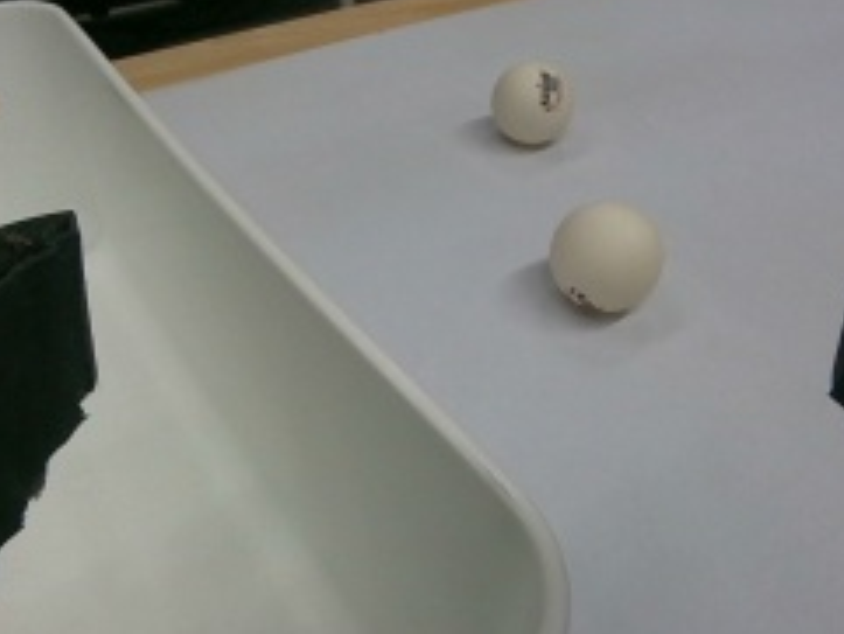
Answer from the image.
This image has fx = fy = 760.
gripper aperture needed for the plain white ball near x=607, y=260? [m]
0.039 m.
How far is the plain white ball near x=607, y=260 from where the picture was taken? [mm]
262 mm.
